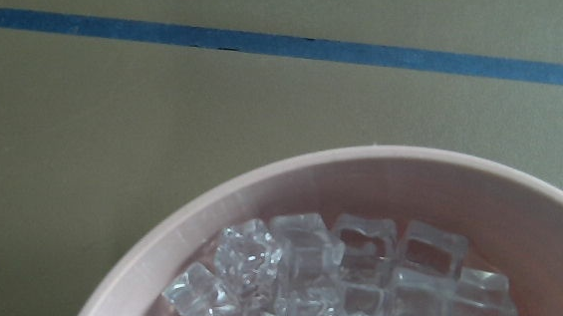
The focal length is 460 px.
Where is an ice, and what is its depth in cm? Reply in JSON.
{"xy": [430, 250], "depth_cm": 17.8}
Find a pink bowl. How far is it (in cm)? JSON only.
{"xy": [508, 212], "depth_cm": 14.6}
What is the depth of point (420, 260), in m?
0.178
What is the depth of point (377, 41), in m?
0.225
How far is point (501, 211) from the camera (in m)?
0.148
